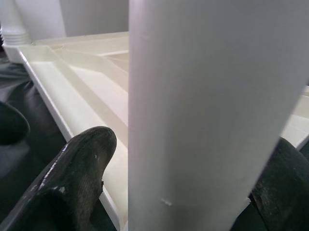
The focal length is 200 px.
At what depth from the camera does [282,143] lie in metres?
0.070

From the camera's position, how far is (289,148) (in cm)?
6.8

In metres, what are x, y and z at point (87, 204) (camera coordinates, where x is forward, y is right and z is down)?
(0.067, -0.023, 0.032)

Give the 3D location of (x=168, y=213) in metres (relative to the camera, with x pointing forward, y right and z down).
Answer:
(0.066, 0.005, 0.034)

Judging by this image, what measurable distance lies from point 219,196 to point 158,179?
0.81 inches

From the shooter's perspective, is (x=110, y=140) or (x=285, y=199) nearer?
(x=285, y=199)

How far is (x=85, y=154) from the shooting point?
6.9cm

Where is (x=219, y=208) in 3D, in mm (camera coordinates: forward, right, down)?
(67, 22, 33)

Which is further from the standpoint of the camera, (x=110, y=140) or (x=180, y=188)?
(x=110, y=140)

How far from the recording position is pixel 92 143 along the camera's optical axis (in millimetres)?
75

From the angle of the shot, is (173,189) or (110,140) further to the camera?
(110,140)

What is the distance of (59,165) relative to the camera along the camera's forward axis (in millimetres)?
62

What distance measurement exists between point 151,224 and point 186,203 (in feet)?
0.064

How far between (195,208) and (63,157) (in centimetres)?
4.7

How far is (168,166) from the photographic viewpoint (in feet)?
0.198

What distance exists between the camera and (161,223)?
6.9 cm

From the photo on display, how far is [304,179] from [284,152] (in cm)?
1.0

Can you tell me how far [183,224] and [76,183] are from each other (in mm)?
38

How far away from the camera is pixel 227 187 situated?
0.206 feet

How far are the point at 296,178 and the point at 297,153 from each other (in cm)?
1.0

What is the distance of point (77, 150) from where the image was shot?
2.68 inches
